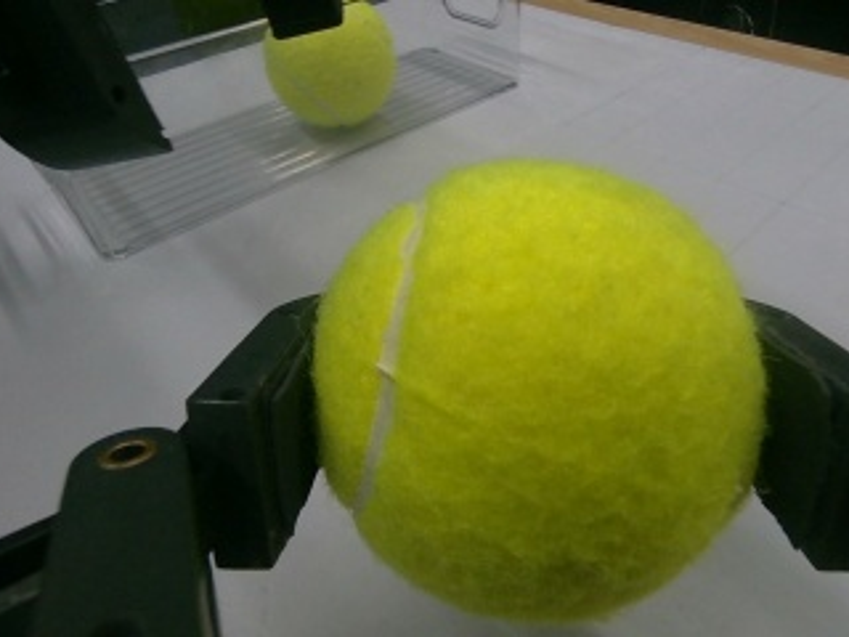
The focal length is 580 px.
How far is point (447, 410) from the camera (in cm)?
5.1
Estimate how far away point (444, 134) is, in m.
0.31
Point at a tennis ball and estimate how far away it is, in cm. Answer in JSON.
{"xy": [330, 67], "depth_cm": 27.1}
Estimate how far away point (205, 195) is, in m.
0.27
